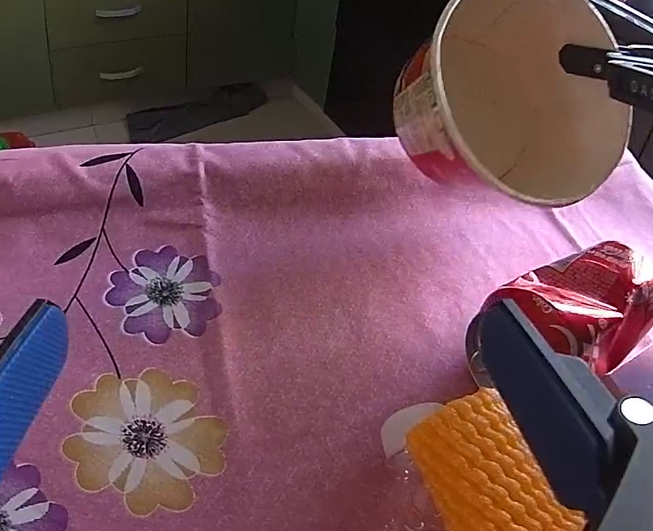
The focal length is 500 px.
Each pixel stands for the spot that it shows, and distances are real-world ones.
range the point at (399, 53) to the point at (225, 167):
3.4 feet
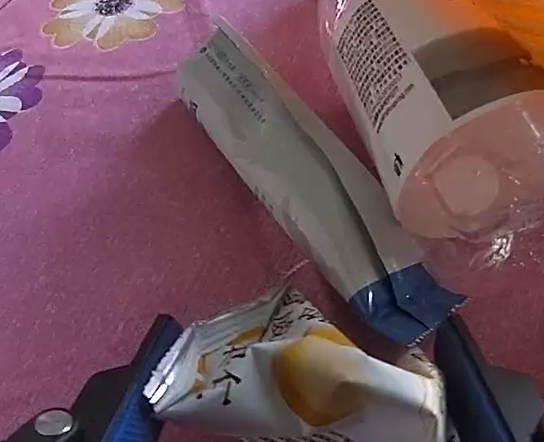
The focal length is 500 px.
range the point at (123, 411) to the point at (190, 28):
0.6 feet
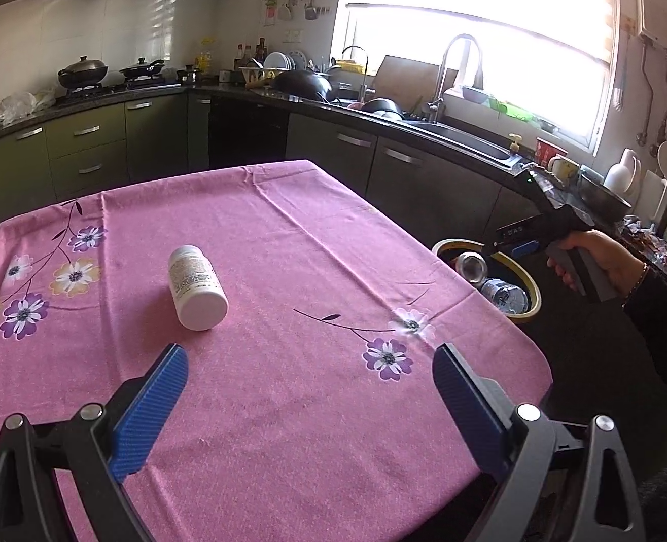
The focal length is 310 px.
range the point at (339, 84) to the point at (248, 18):
3.2 feet
